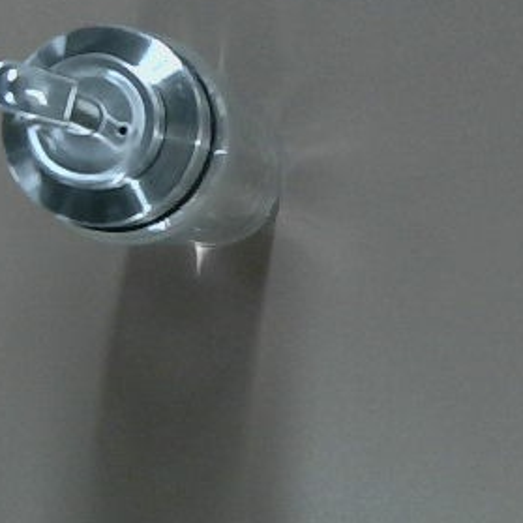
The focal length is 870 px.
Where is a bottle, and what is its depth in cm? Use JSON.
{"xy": [128, 141], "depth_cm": 20.9}
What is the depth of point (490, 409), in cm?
36.5
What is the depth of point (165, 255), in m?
0.377
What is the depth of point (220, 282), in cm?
37.5
